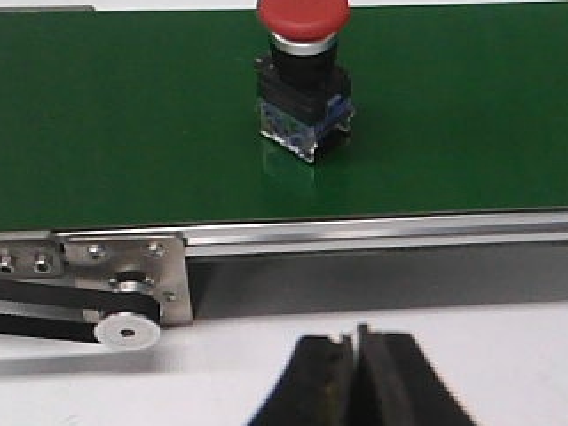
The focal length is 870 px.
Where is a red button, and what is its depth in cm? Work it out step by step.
Pixel: (300, 7)
Opposite edges: (258, 9), (348, 9)
Size in pixels = 348 - 258 = 90 px
Real size ≈ 3.7 cm
Depth = focal length × real size / size in pixels = 870 × 3.7 / 90 = 35.8 cm
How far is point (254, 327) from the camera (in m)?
0.421
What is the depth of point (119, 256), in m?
0.374
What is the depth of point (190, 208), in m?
0.378
